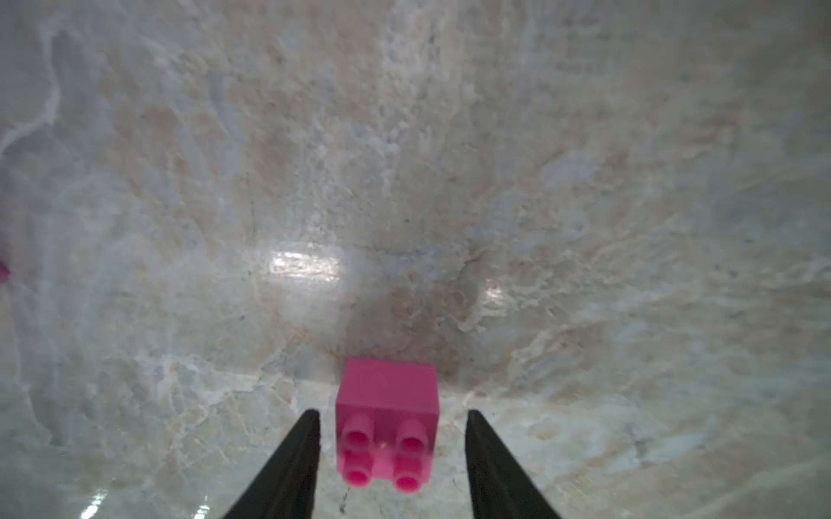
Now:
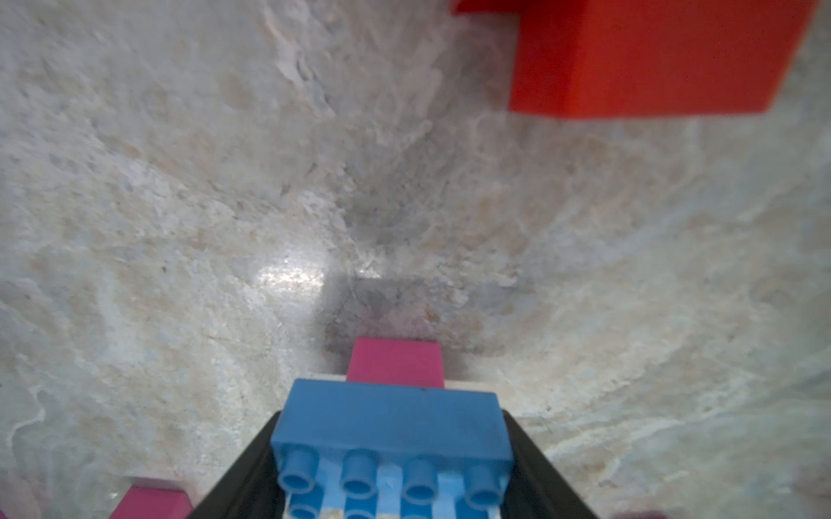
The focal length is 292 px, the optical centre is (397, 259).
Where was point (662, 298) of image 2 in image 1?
out of view
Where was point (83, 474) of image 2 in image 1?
[99, 269]
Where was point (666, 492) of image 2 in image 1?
out of view
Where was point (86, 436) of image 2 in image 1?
[121, 165]
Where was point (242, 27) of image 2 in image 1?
out of view
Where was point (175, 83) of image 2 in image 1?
out of view
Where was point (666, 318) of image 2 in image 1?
out of view
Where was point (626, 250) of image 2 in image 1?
out of view
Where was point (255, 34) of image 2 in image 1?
out of view
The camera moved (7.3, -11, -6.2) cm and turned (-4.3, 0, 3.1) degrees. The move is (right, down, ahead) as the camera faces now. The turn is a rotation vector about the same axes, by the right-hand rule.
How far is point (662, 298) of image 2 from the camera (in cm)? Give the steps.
In image 1: out of view, so can't triangulate
Estimated depth ≈ 9.8 cm
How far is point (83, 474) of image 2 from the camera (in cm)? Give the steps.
In image 1: (99, 269)
Lens distortion: small, but non-square pixels can throw off triangulation
Estimated depth ≈ 16.0 cm
